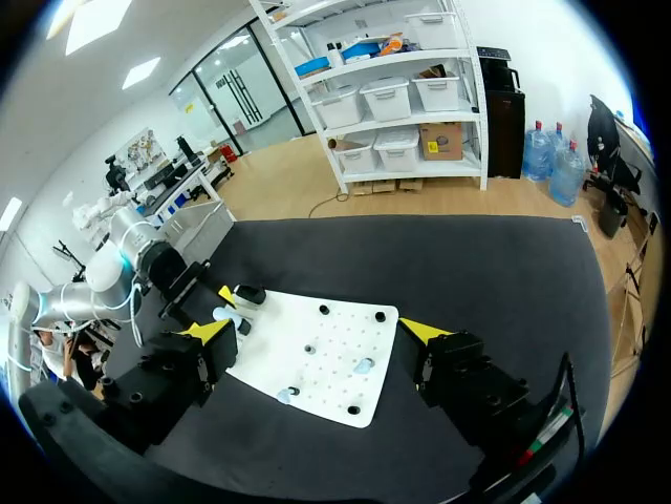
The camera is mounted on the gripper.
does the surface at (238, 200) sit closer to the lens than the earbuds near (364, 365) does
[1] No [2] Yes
1

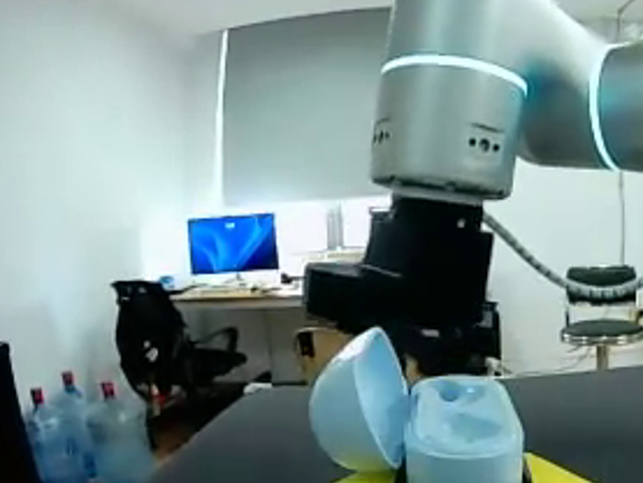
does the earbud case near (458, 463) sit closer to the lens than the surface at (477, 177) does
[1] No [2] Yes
2

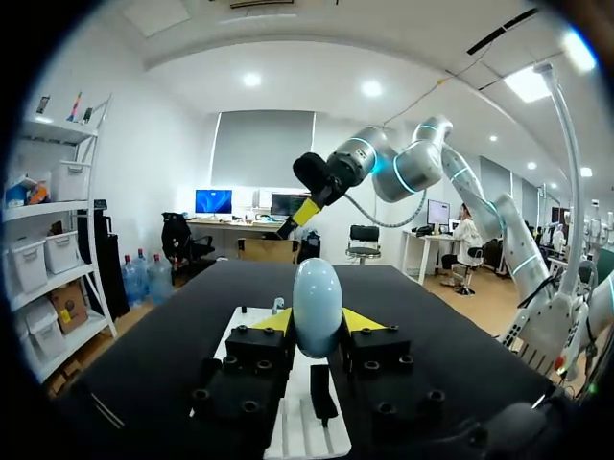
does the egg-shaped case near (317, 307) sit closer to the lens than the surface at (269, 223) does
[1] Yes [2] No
1

